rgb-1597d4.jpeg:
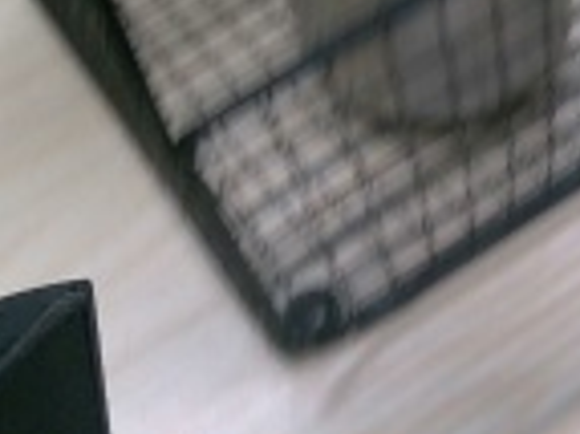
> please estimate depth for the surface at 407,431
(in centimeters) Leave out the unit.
22.6
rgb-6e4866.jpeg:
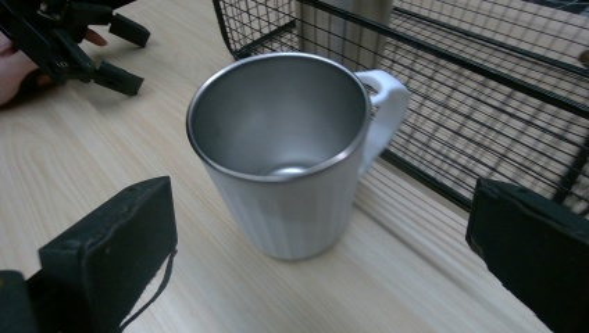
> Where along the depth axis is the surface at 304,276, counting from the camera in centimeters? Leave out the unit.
19.0
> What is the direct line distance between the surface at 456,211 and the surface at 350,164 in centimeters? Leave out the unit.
12.1
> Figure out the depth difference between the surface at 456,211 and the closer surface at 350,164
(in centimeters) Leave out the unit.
7.7
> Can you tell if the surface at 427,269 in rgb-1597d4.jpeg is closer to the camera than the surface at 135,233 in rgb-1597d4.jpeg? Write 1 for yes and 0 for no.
1
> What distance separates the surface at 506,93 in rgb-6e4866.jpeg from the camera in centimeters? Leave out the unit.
27.7
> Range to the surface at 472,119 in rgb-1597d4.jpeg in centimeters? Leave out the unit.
26.5
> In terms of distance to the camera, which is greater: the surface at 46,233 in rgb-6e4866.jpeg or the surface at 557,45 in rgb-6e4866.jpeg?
surface at 557,45 in rgb-6e4866.jpeg
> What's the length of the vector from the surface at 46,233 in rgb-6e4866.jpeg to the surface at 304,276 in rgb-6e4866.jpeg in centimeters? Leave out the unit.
19.5
